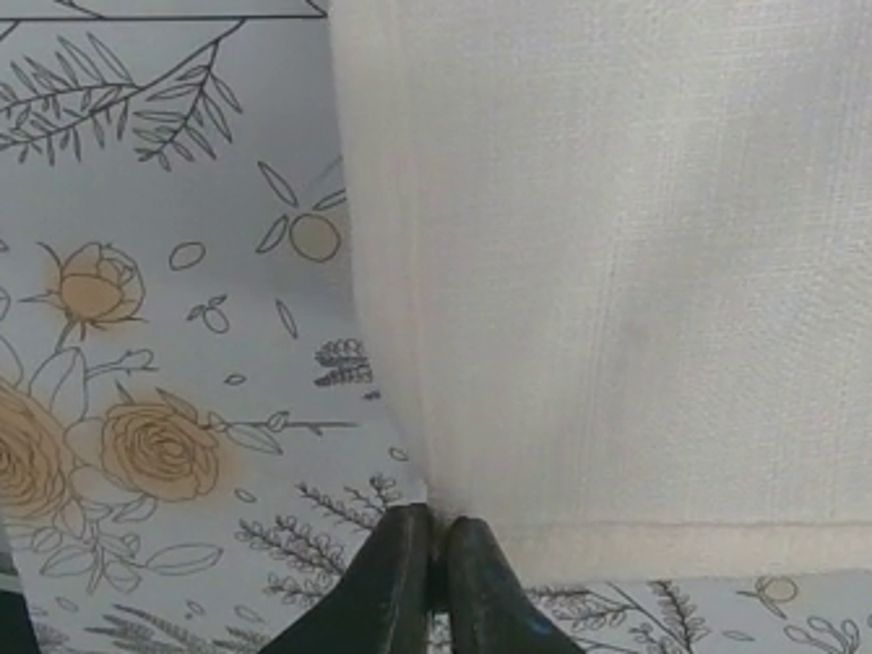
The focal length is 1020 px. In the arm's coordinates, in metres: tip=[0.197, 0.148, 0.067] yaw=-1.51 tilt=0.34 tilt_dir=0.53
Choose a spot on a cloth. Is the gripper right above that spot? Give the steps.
Cloth: pixel (823, 139)
Going straight down, the gripper lands at: (453, 479)
Offset right in the image ≈ 0.046 m
Offset up in the image ≈ 0.054 m
Image right, in the arm's axes = (cos(yaw), sin(yaw)) = (cos(-1.51), sin(-1.51)) = (0.061, -0.998)
Image up, in the arm's axes = (-sin(yaw), cos(yaw)) = (0.998, 0.061)
Move = offset right × image right + offset up × image up = 0.046 × (0.061, -0.998) + 0.054 × (0.998, 0.061) = (0.057, -0.043) m
Goal = tip + move = (0.197, 0.148) + (0.057, -0.043) = (0.254, 0.105) m
Distance to move = √(0.057² + (-0.043)²) = 0.071 m
Lined up (within 0.02 m)? 0.071 ≥ 0.02, so no
